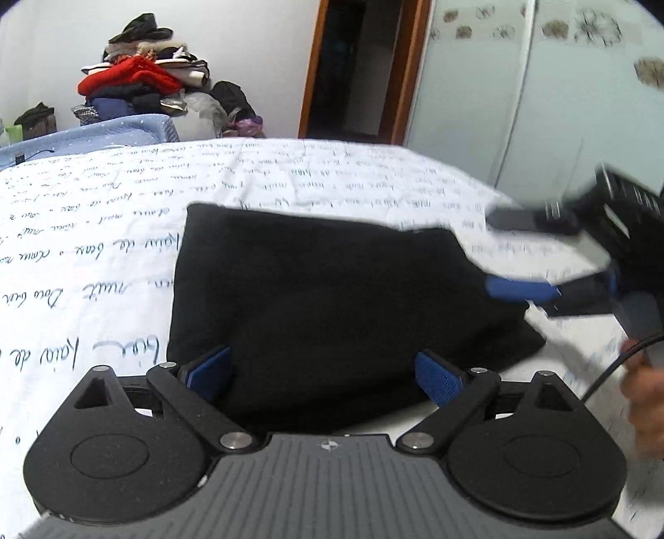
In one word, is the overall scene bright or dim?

Bright

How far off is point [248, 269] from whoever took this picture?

about 8.4 in

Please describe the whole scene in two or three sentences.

A folded black cloth lies on a white surface covering printed with blue and grey handwriting-style text, with dark gripper jaws bearing blue pads in the foreground. A second, similar device is visible at the right, together with part of a person's hand. In the background are a pile of clothes, an open doorway with a brown wooden frame, and pale panels decorated with flowers.

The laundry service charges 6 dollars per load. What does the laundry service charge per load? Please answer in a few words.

6 dollars per load

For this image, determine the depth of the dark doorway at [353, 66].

about 122.0 in

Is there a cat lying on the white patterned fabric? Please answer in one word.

No

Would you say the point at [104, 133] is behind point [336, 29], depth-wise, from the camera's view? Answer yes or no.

no

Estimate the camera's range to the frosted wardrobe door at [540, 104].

about 25.8 in

